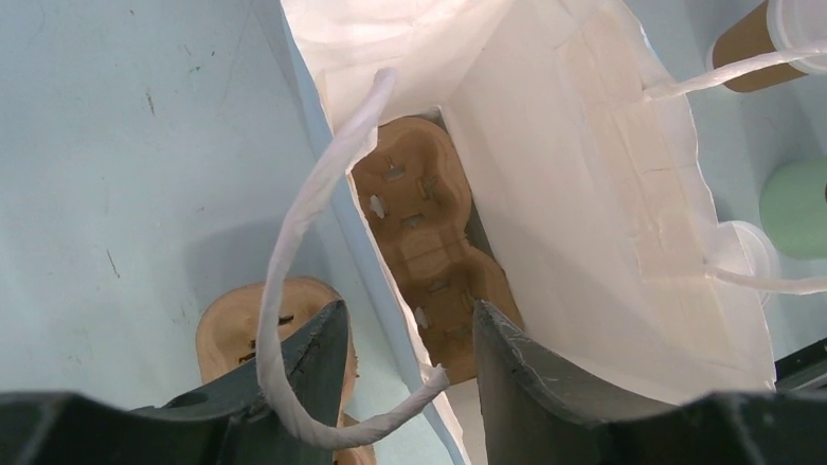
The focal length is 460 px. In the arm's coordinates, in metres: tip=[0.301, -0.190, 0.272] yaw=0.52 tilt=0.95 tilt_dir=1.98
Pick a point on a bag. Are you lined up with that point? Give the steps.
Bag: at (541, 74)
Going straight down, the gripper lands at: (370, 292)
Offset right in the picture ≈ 0.080 m
Offset up in the picture ≈ 0.117 m
Picture right, in the arm's axes = (cos(yaw), sin(yaw)) = (cos(0.52), sin(0.52)) = (0.868, 0.497)
Picture up, in the arm's axes = (-sin(yaw), cos(yaw)) = (-0.497, 0.868)
Move = offset right × picture right + offset up × picture up = 0.080 × (0.868, 0.497) + 0.117 × (-0.497, 0.868) = (0.011, 0.141) m
Target = tip + move = (0.301, -0.190) + (0.011, 0.141) = (0.312, -0.049) m
Length of the move = √(0.011² + 0.141²) = 0.141 m
Lined up (within 0.02 m)? 0.141 ≥ 0.02, so no
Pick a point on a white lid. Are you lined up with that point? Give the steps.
White lid: at (796, 32)
Going straight down, the gripper lands at: (370, 292)
Offset right in the picture ≈ 0.342 m
Offset up in the picture ≈ 0.211 m
Picture right, in the arm's axes = (cos(yaw), sin(yaw)) = (cos(0.52), sin(0.52)) = (0.868, 0.497)
Picture up, in the arm's axes = (-sin(yaw), cos(yaw)) = (-0.497, 0.868)
Move = offset right × picture right + offset up × picture up = 0.342 × (0.868, 0.497) + 0.211 × (-0.497, 0.868) = (0.192, 0.353) m
Target = tip + move = (0.301, -0.190) + (0.192, 0.353) = (0.493, 0.163) m
Length of the move = √(0.192² + 0.353²) = 0.402 m
Lined up (within 0.02 m)? 0.402 ≥ 0.02, so no
